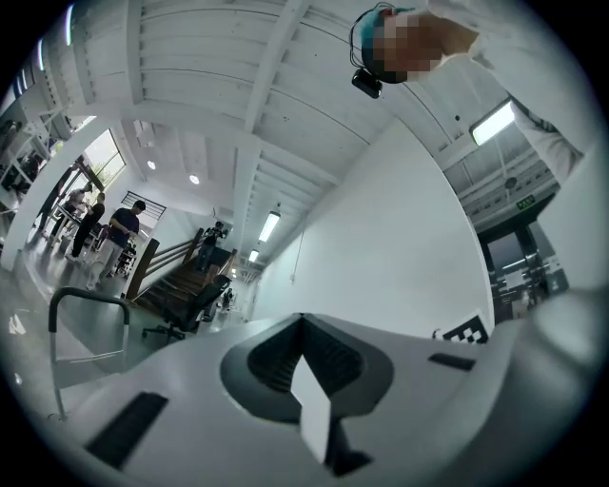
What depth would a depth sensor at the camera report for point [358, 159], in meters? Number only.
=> 1.47
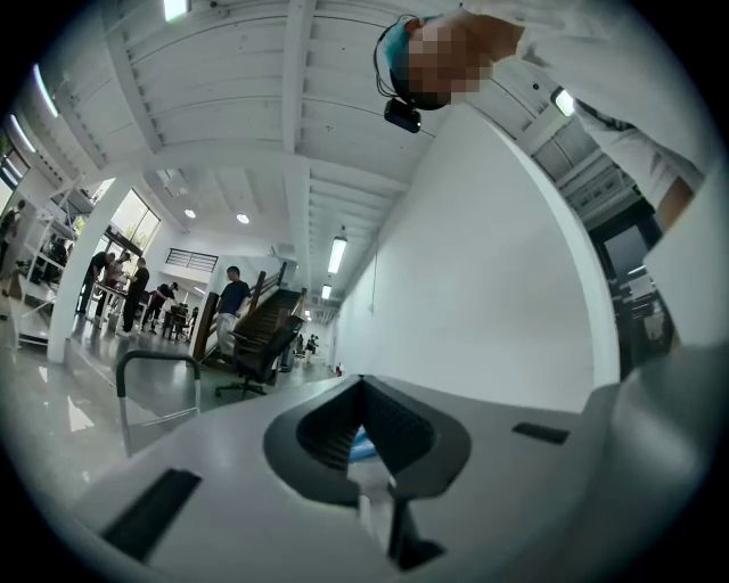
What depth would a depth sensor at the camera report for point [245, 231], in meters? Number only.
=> 6.03
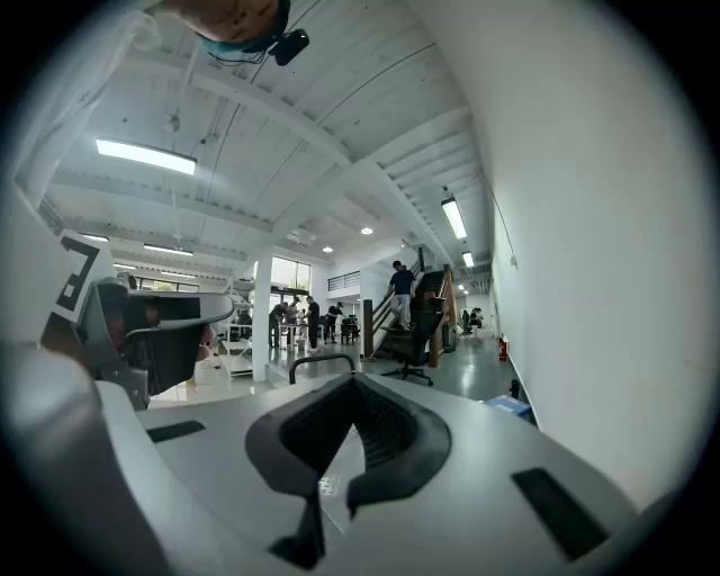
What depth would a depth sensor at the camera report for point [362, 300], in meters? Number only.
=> 3.61
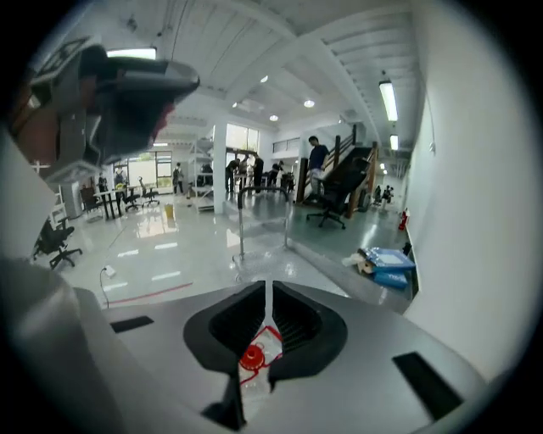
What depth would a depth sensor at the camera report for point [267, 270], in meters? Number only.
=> 1.02
